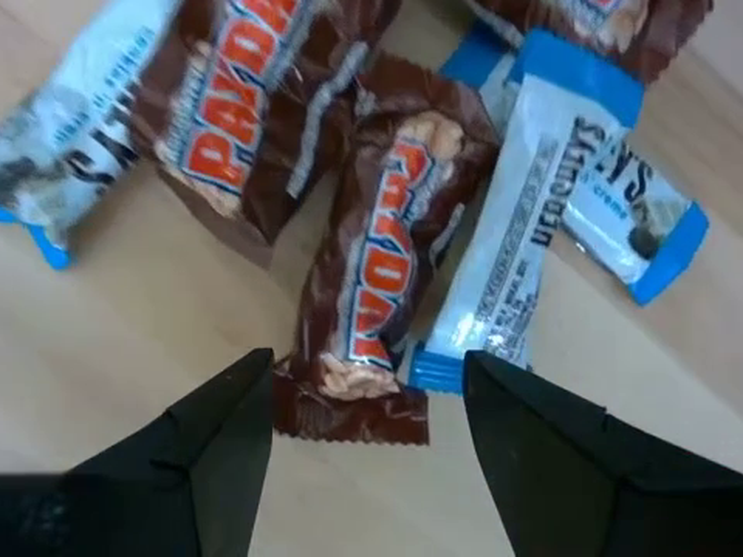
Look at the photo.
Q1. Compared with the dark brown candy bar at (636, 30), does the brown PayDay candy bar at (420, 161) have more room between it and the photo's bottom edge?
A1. no

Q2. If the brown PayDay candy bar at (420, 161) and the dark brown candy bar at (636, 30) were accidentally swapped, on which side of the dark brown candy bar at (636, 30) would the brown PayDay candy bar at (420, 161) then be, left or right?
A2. right

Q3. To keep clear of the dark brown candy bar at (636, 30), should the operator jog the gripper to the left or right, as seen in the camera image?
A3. left

